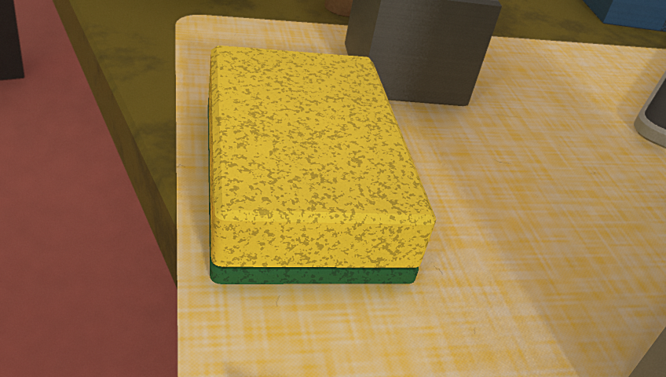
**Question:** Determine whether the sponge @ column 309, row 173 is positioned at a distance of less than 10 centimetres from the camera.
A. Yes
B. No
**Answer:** B

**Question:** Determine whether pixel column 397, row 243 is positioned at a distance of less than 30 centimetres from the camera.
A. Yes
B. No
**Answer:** A

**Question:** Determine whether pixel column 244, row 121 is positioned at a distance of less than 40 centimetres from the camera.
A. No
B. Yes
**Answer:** B

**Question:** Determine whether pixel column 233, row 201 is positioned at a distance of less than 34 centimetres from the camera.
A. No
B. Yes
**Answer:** B

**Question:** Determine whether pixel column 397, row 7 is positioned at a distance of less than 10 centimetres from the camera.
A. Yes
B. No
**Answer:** B

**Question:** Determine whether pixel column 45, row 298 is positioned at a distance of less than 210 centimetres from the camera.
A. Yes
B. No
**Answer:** A

